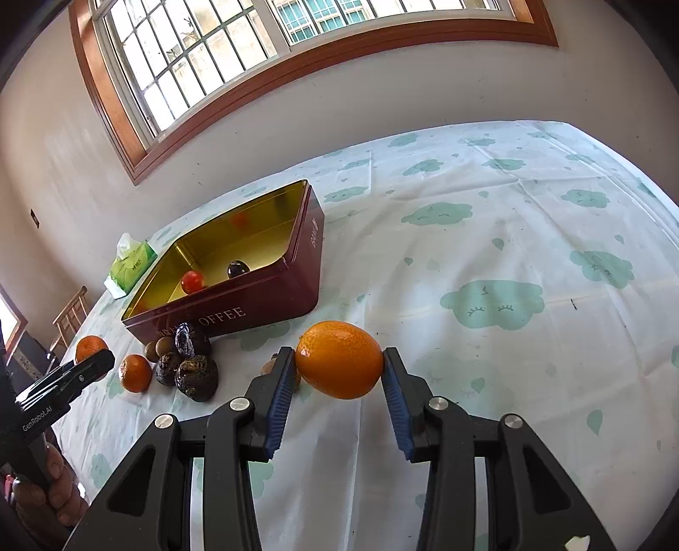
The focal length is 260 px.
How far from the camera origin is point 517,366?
0.11 metres

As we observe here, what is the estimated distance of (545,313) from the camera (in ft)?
0.41

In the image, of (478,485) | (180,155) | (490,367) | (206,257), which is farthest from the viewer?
(180,155)

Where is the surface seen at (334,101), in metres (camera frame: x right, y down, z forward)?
(-0.010, -0.484, 0.549)

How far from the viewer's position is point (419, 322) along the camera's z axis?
0.16 meters

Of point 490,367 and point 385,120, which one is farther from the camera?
point 385,120

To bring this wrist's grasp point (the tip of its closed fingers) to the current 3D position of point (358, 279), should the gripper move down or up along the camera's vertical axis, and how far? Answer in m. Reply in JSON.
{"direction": "up", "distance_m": 0.044}

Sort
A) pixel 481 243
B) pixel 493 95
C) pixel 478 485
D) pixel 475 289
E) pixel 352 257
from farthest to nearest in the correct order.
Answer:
pixel 493 95 > pixel 352 257 > pixel 481 243 > pixel 475 289 > pixel 478 485

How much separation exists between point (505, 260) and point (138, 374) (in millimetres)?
345

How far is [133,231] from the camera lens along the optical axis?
3.205ft

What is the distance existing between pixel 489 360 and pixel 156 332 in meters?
0.29

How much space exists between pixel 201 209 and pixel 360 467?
29.33 inches

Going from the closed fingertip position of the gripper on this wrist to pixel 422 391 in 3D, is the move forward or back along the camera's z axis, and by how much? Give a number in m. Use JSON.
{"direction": "back", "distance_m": 0.044}

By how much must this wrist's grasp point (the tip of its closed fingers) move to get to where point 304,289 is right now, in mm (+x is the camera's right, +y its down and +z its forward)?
(-27, -35, 64)

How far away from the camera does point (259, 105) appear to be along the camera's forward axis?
22.55 inches

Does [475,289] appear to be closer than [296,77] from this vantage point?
Yes

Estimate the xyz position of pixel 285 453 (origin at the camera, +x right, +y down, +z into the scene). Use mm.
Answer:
(-30, 93, 123)

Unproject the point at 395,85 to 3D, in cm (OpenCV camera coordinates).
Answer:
(14.1, -50.5, 49.5)

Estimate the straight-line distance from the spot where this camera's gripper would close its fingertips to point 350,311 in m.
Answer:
0.06

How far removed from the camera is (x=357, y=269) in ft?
0.71

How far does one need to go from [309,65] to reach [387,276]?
629mm

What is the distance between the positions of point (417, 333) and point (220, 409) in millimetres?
118

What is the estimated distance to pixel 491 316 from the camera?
14.0cm

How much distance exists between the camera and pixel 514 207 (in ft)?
0.67

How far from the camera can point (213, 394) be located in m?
0.17

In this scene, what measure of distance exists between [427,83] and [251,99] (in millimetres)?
470

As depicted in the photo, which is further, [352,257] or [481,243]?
[352,257]
